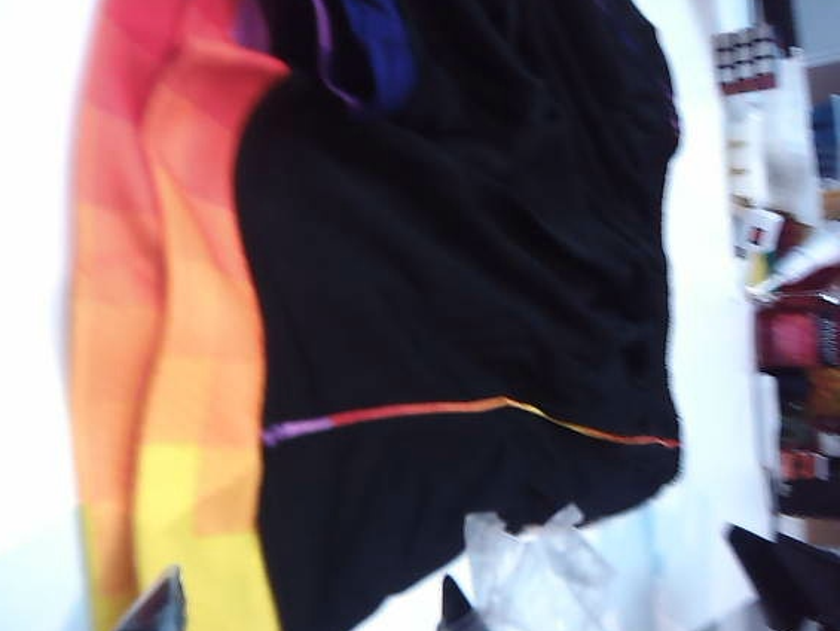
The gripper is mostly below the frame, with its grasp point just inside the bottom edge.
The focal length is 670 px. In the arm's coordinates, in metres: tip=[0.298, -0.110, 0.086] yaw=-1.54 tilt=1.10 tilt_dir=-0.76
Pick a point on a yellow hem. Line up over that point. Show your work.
Yellow hem: at (188, 537)
Spot straight below the gripper: (51, 550)
Offset right in the picture ≈ 0.027 m
Offset up in the picture ≈ 0.000 m
Picture right, in the arm's axes = (cos(yaw), sin(yaw)) = (cos(-1.54), sin(-1.54)) = (0.031, -1.000)
Picture up, in the arm's axes = (-sin(yaw), cos(yaw)) = (1.000, 0.031)
Move = offset right × picture right + offset up × picture up = 0.027 × (0.031, -1.000) + 0.000 × (1.000, 0.031) = (0.001, -0.027) m
New position = tip + move = (0.298, -0.110) + (0.001, -0.027) = (0.299, -0.137) m
Distance to move = √(0.001² + (-0.027)²) = 0.027 m
Lined up before the move (within 0.02 m)? 0.027 ≥ 0.02, so no
